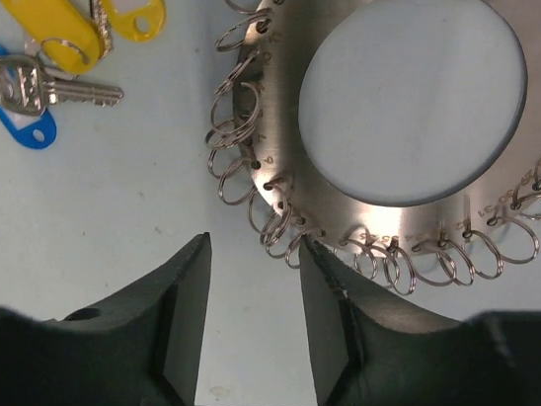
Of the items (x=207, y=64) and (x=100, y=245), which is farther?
(x=100, y=245)

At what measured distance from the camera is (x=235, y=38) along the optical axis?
0.483 ft

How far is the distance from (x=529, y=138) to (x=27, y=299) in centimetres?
26.7

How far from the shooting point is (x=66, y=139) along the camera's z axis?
17.0 centimetres

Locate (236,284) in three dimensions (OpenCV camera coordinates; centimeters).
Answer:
(-1.8, 4.2, 20.2)

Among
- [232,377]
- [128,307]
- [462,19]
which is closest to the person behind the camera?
[128,307]

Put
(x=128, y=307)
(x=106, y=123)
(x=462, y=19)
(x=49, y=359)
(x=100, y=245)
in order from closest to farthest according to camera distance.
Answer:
1. (x=49, y=359)
2. (x=128, y=307)
3. (x=462, y=19)
4. (x=106, y=123)
5. (x=100, y=245)

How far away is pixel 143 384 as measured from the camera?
0.203ft

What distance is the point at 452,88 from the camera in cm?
15.1

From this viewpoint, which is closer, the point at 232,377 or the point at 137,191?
the point at 137,191

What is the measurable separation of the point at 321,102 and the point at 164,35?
0.067 metres

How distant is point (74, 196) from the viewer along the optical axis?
0.184 meters

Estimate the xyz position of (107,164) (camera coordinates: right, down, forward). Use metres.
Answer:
(-0.075, -0.018, 0.175)

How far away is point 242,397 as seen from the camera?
24.6cm

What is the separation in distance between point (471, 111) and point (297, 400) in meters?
0.195

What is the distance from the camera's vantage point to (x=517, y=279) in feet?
0.621

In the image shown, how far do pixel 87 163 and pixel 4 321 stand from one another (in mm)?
157

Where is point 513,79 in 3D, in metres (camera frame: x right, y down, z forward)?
(0.093, -0.047, 0.148)

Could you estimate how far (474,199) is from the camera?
17.1cm

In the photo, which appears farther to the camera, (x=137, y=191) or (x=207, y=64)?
(x=137, y=191)

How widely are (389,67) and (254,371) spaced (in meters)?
0.185

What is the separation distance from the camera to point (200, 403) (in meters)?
0.250

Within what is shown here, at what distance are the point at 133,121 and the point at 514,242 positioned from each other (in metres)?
0.181
